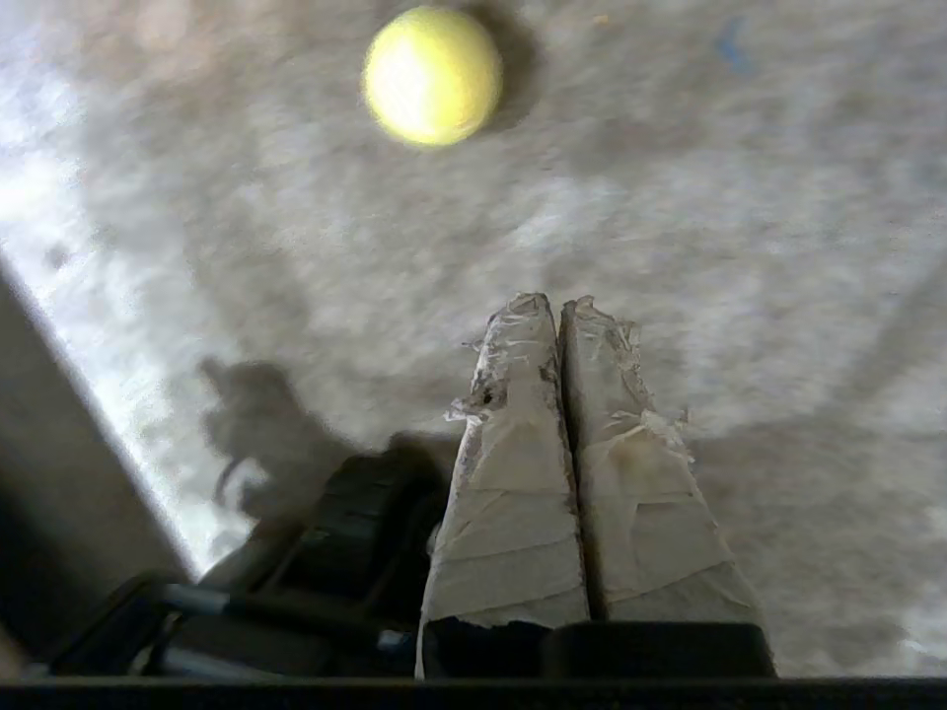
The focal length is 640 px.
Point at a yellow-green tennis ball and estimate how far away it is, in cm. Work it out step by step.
Location: (434, 65)
Edges: (365, 63), (499, 89)
Apparent span = √((499 − 365)² + (89 − 63)²) = 136 px
True span ≈ 6.8 cm
Depth = focal length × true span ÷ apparent span = 640 × 6.8 ÷ 136 = 32.0 cm
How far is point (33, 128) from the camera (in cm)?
47.9
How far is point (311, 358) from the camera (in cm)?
50.3
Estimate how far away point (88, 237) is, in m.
0.517
